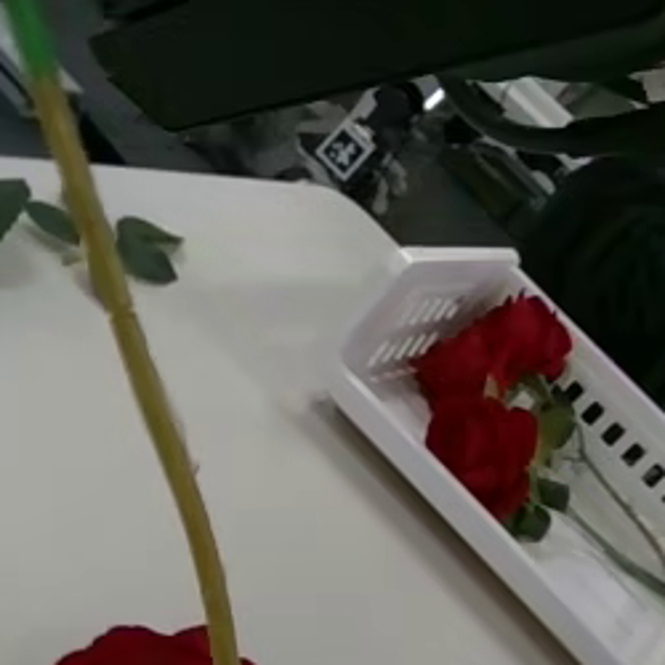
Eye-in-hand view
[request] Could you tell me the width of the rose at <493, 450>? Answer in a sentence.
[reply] The real-world width of the rose at <493, 450> is close to 7.3cm.
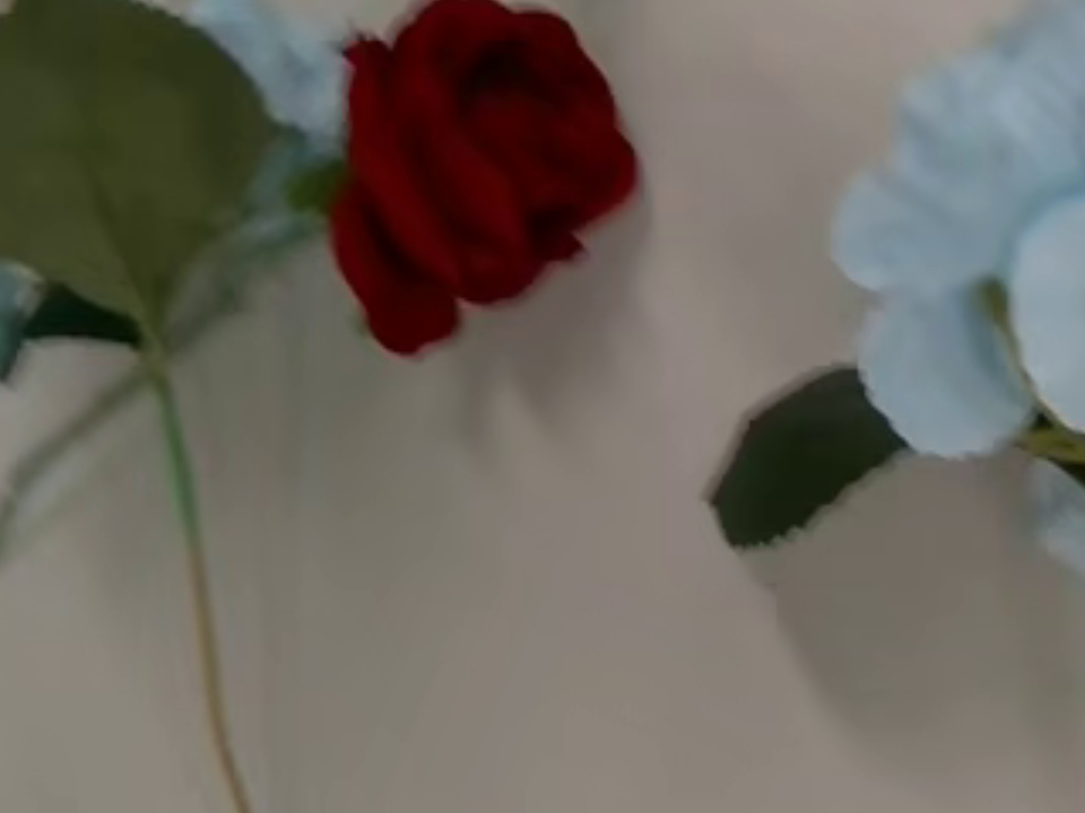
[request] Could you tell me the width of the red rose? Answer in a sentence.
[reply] The real-world width of the red rose is close to 8.1cm.
